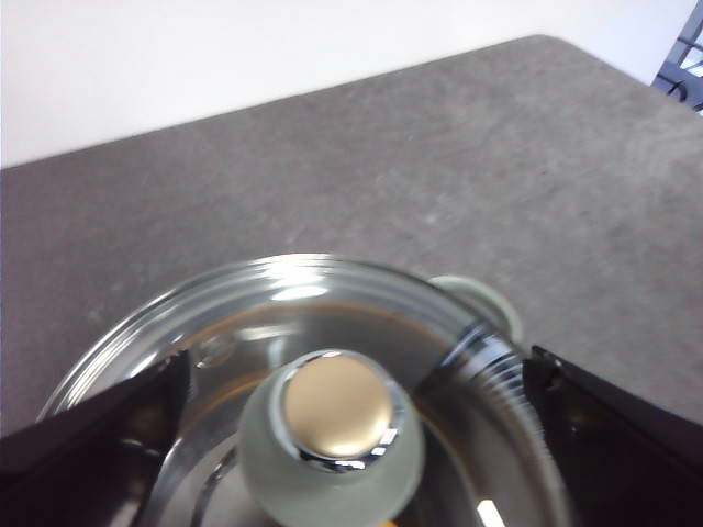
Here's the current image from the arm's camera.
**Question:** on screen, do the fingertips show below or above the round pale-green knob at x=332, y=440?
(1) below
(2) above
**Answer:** (2) above

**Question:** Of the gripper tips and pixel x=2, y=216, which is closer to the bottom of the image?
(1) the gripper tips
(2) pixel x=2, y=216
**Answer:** (1) the gripper tips

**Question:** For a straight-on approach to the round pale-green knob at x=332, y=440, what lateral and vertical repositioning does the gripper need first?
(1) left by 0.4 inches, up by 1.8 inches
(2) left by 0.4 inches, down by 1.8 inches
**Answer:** (2) left by 0.4 inches, down by 1.8 inches

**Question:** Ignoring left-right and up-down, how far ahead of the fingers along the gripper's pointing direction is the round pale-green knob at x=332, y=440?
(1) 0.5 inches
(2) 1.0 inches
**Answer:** (2) 1.0 inches

